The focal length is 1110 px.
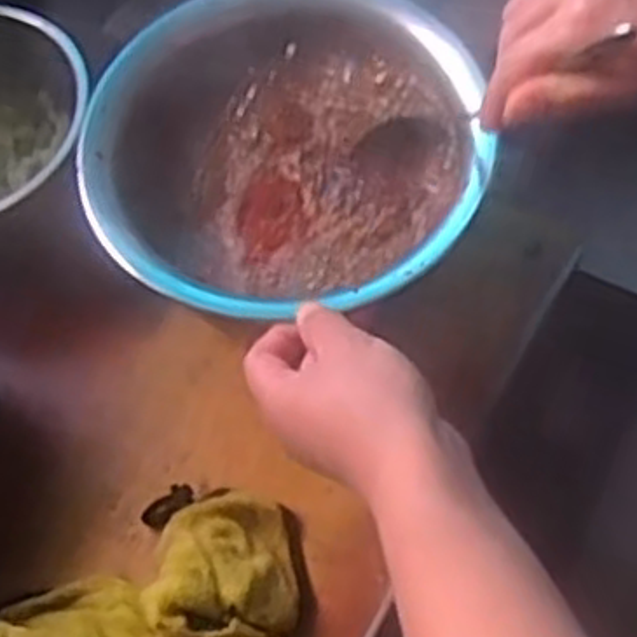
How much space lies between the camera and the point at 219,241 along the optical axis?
0.605 meters

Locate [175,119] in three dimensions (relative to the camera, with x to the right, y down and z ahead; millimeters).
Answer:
(-78, -108, 608)

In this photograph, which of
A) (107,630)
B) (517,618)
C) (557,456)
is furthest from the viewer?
(557,456)

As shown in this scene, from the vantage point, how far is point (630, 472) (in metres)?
1.159

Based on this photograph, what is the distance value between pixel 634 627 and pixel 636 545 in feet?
0.273

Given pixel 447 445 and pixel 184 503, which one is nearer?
pixel 447 445

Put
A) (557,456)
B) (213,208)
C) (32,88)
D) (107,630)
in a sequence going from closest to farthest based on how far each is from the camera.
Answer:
(107,630), (213,208), (32,88), (557,456)

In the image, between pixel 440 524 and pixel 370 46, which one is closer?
pixel 440 524

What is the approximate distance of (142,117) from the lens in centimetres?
59.6

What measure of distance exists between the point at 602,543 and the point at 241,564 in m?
0.677

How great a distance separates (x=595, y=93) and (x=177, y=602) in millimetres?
302

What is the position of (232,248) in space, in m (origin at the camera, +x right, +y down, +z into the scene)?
(-0.046, -0.038, 0.598)

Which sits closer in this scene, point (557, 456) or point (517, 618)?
point (517, 618)

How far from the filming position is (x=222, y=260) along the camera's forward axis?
0.602 meters

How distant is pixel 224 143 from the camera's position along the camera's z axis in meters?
0.628

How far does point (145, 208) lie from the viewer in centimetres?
58.5

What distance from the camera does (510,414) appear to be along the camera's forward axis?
3.816 feet

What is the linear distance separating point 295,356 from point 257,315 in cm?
3.2

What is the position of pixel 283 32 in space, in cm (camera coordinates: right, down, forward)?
(-2.0, -16.3, 63.3)

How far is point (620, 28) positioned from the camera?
16.22 inches

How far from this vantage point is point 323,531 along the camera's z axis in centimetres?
59.2

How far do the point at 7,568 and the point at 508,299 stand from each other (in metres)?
0.318

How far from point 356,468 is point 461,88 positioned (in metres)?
0.243
